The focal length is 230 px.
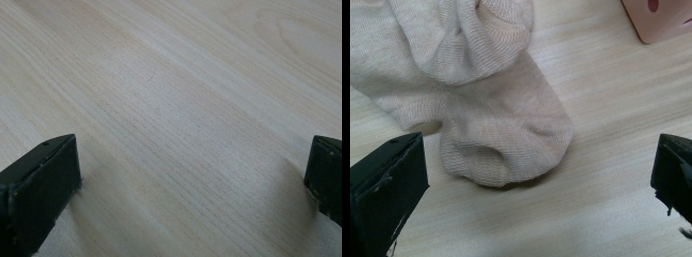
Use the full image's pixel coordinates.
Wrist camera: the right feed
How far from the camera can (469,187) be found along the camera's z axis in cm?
12.7

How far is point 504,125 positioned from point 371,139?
7.6cm

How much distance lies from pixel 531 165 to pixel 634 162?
0.189ft

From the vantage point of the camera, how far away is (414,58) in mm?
137

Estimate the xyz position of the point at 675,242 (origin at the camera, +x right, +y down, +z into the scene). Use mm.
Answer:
(82, 61, 123)

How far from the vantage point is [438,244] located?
12.2cm

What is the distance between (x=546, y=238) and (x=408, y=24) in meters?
0.149

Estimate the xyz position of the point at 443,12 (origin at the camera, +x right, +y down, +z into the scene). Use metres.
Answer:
(-0.048, -0.072, 0.142)

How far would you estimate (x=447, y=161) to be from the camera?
5.06 inches

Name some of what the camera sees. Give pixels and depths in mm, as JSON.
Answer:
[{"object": "beige sock", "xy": [467, 100], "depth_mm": 133}]

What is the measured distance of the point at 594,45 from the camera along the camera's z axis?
0.139 metres

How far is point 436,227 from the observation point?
12.4 centimetres

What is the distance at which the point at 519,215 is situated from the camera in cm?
12.5

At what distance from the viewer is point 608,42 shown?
0.459 ft

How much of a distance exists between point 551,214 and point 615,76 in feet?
0.285
